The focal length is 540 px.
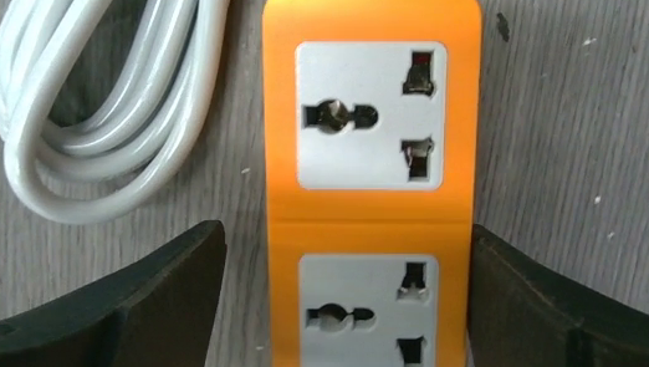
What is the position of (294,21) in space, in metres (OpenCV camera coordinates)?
(-0.006, -0.035, 0.117)

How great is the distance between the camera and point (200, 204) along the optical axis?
0.162 meters

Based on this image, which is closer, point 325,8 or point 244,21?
point 325,8

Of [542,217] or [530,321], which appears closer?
[530,321]

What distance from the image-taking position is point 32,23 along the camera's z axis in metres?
0.126

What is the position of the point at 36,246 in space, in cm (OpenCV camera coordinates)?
(-8.8, 1.9, 16.9)

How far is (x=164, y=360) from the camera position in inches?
4.24

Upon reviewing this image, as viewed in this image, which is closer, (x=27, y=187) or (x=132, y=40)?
(x=27, y=187)

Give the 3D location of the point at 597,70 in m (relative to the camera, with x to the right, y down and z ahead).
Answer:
(0.075, -0.031, 0.144)

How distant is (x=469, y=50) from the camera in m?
0.116

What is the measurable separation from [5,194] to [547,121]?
16.1 cm

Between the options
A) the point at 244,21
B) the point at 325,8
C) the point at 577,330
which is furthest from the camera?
the point at 244,21

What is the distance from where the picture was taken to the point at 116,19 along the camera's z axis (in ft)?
0.495

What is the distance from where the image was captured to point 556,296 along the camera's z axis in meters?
0.089

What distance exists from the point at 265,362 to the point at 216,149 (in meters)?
0.069

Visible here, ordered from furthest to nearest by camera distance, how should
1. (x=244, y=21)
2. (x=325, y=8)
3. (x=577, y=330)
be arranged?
(x=244, y=21), (x=325, y=8), (x=577, y=330)

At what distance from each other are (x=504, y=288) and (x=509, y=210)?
54mm

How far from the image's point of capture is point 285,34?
0.387ft

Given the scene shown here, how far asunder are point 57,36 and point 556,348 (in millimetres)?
122

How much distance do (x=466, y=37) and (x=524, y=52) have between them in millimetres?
38

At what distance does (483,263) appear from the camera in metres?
0.120

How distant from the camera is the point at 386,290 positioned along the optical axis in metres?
0.129
